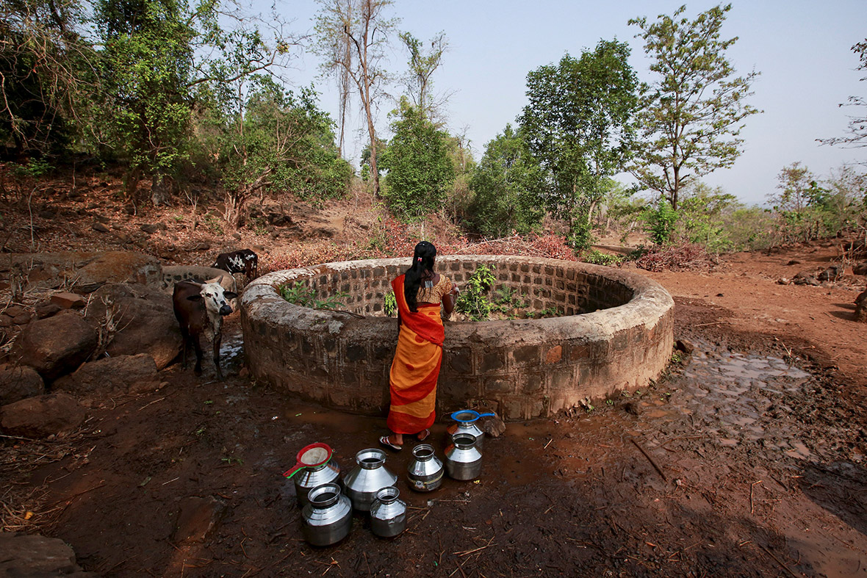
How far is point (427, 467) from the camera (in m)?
2.57
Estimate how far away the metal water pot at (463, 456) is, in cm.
267.0
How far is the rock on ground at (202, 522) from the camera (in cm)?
231.6
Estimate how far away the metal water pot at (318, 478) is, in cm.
238.5
